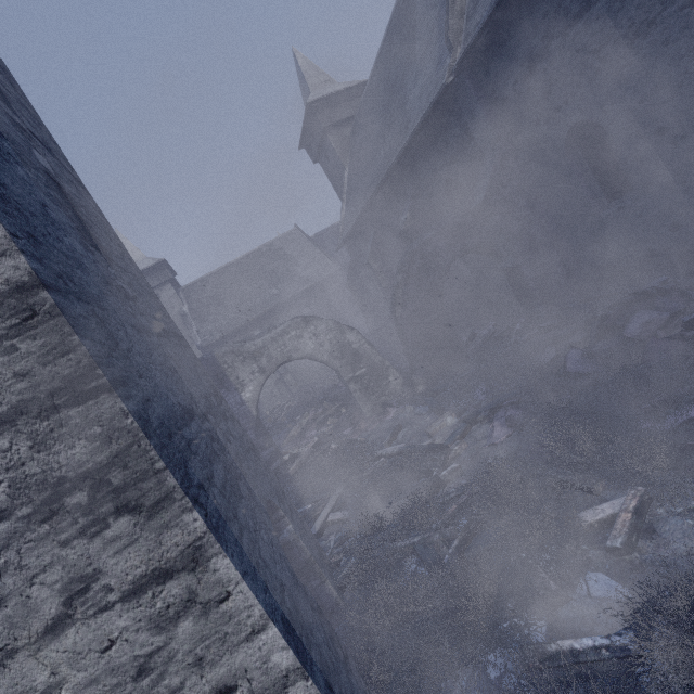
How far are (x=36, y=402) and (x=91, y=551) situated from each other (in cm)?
79

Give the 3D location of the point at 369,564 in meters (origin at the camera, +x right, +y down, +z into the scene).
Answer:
(0.30, 2.94, 4.70)

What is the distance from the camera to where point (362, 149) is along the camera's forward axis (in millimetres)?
18438

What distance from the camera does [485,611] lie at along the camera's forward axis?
319 cm

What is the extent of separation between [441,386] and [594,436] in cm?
526

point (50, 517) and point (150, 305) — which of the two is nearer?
point (50, 517)

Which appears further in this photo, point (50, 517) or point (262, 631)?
point (262, 631)

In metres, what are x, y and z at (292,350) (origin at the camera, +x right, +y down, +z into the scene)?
(-1.67, 0.12, 10.55)

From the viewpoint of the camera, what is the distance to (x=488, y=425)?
21.1ft

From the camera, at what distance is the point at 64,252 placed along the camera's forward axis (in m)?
2.37

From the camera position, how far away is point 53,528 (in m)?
1.71

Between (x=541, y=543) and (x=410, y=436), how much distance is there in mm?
4660

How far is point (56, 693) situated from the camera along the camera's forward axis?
1679 millimetres

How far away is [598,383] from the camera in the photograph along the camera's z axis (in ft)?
17.0

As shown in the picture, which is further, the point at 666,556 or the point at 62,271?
the point at 666,556

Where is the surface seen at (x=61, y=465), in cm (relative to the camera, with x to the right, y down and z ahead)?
(-143, 59, 173)

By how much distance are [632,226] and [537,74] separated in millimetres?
4125

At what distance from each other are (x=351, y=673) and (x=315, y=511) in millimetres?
4304

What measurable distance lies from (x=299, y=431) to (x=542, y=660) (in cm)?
1212

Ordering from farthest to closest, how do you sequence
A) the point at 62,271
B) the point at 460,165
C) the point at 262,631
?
the point at 460,165, the point at 62,271, the point at 262,631

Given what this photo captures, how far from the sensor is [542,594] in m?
3.07

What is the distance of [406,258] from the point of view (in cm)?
1005

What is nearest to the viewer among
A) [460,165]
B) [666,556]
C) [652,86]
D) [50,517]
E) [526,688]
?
[50,517]
